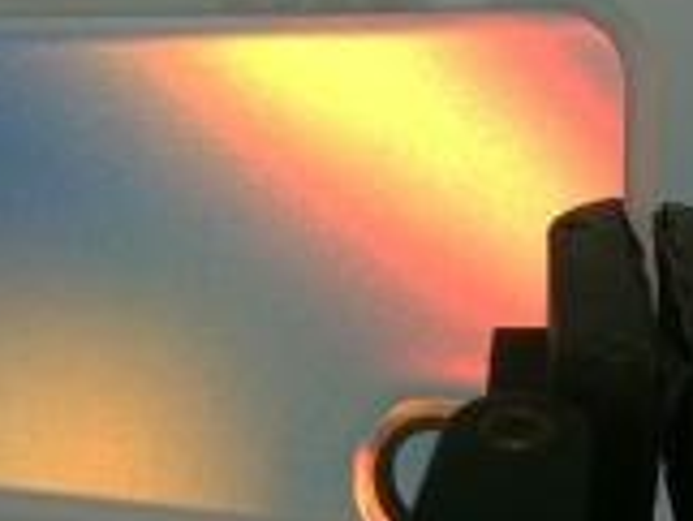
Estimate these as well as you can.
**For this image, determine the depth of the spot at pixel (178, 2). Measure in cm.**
20.5 cm.

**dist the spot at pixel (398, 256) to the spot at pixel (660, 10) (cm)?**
roughly 10.1 cm

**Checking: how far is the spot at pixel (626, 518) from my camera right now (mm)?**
62 mm or so.

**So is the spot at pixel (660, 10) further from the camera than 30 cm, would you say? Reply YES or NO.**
NO

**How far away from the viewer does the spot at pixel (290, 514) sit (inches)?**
Somewhere near 4.4 in.

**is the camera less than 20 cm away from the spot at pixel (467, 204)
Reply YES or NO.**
YES

